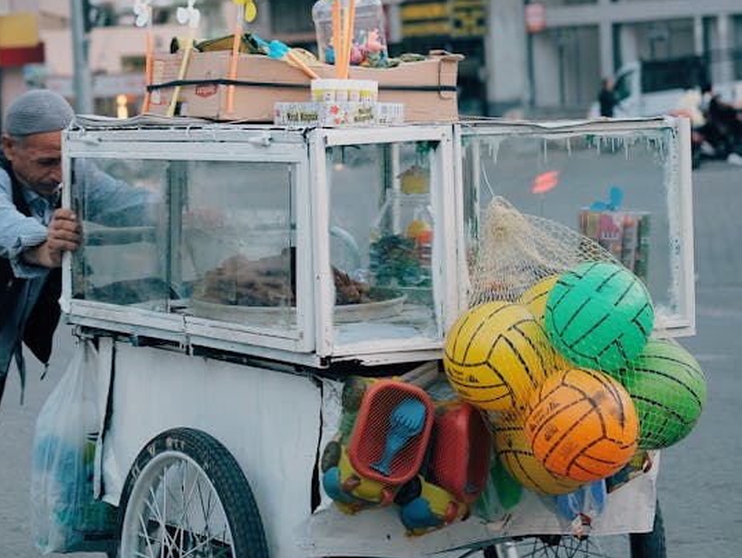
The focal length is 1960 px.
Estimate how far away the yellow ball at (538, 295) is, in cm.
466.4
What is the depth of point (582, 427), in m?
4.402
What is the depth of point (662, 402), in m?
4.672
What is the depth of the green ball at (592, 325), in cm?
450.4
